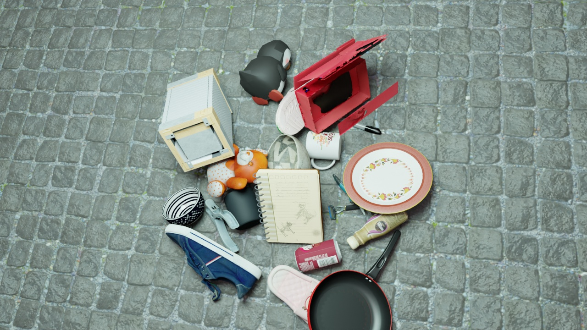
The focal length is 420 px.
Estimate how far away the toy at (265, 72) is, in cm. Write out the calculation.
Edges: (267, 43), (266, 105)
Physical size ≈ 18.3 cm
Size in the image = √((267 − 266)² + (105 − 43)²) = 62 px
Distance from the camera = focal length × physical size / size in the image = 420 × 18.3 / 62 = 124.0 cm
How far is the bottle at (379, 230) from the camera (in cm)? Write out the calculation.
Edges: (346, 241), (405, 212)
Physical size ≈ 17.1 cm
Size in the image = √((405 − 346)² + (241 − 212)²) = 66 px
Distance from the camera = focal length × physical size / size in the image = 420 × 17.1 / 66 = 108.8 cm
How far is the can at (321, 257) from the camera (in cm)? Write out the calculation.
Edges: (296, 261), (340, 250)
Physical size ≈ 11.7 cm
Size in the image = √((340 − 296)² + (261 − 250)²) = 45 px
Distance from the camera = focal length × physical size / size in the image = 420 × 11.7 / 45 = 109.2 cm
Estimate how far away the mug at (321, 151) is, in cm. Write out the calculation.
Edges: (324, 132), (323, 170)
Physical size ≈ 10.7 cm
Size in the image = √((324 − 323)² + (170 − 132)²) = 38 px
Distance from the camera = focal length × physical size / size in the image = 420 × 10.7 / 38 = 118.3 cm
